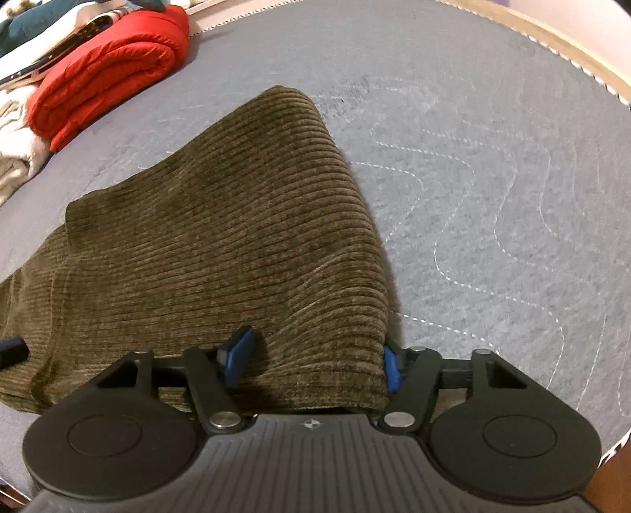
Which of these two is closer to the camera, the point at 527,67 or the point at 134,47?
the point at 527,67

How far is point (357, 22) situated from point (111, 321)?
74.2 cm

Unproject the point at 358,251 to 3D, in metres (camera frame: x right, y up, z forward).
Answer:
(0.022, 0.007, 0.141)

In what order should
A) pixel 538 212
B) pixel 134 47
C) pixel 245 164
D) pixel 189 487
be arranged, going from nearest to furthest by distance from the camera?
pixel 189 487 → pixel 245 164 → pixel 538 212 → pixel 134 47

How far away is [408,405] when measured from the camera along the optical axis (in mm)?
62

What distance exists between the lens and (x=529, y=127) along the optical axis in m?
0.24

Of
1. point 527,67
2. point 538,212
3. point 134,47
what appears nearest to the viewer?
point 538,212

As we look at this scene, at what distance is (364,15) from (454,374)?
2.697 feet

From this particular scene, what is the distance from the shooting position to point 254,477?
0.134ft

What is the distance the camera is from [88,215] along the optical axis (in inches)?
8.10

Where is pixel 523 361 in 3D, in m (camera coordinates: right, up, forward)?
(0.130, -0.059, 0.142)

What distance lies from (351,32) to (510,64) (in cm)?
33.2

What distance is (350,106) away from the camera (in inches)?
12.28

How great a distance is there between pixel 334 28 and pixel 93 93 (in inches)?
27.11

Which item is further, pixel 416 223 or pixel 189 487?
pixel 416 223

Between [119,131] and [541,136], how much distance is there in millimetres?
744

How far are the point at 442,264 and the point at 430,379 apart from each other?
0.431ft

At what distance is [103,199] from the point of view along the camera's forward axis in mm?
203

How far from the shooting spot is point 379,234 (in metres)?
0.21

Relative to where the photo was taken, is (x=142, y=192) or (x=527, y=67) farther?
(x=527, y=67)

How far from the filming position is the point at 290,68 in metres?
0.42

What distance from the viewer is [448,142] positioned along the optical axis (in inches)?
9.69

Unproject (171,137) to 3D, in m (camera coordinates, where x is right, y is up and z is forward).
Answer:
(-0.217, 0.196, 0.389)
